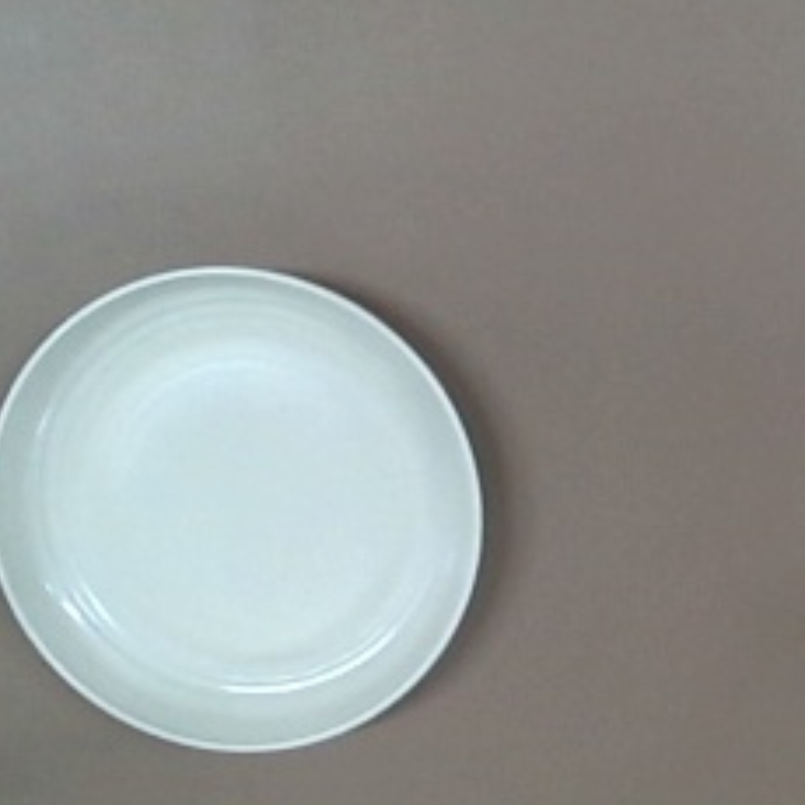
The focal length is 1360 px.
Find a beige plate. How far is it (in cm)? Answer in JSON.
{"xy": [232, 505], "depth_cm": 55.4}
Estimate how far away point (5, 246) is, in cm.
54.3
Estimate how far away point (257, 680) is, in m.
0.57
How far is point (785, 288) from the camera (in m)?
0.54
